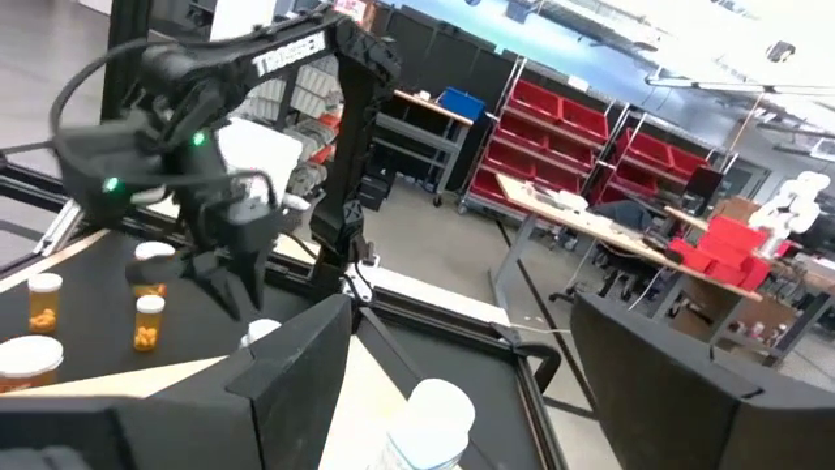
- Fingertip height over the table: 332 mm
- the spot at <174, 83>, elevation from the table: 310 mm
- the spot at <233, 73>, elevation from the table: 331 mm
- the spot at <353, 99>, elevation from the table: 335 mm
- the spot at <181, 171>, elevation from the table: 231 mm
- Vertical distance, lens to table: 379 mm
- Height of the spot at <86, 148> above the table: 242 mm
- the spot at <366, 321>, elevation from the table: 163 mm
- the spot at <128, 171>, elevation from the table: 229 mm
